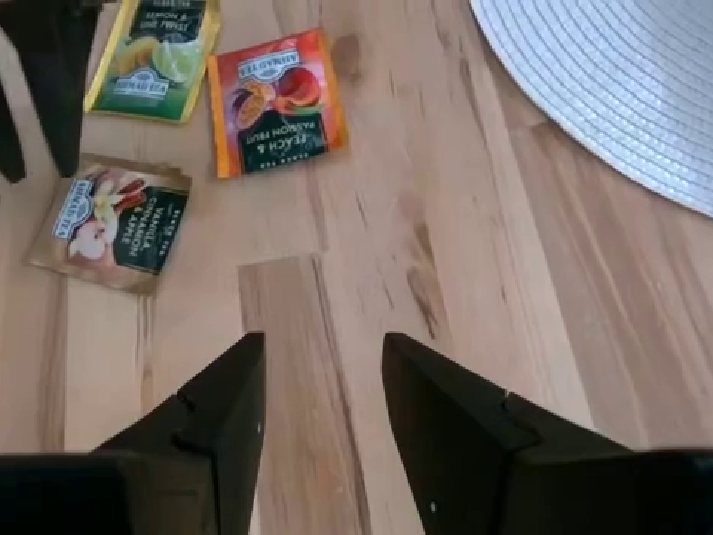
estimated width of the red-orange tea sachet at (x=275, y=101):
6.4 cm
